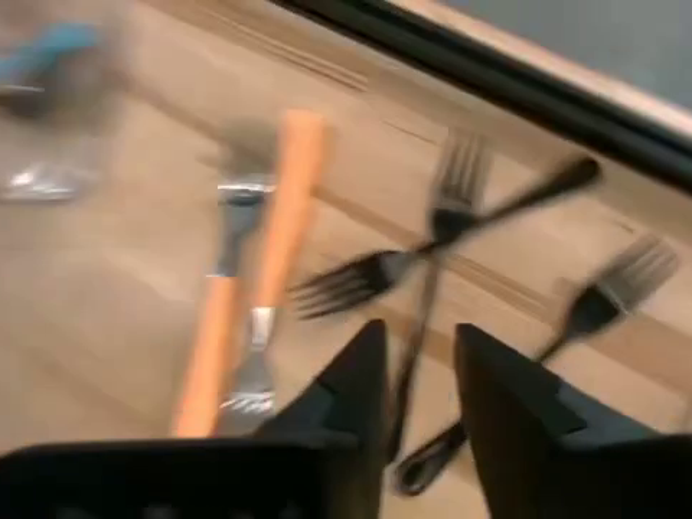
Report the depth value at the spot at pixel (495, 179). 9.9 inches
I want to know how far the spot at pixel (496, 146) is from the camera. 10.1 inches
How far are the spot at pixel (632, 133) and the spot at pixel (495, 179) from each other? 3.0 inches
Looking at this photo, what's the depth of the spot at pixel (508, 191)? 9.8 inches
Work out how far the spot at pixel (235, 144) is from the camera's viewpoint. 11.2 inches
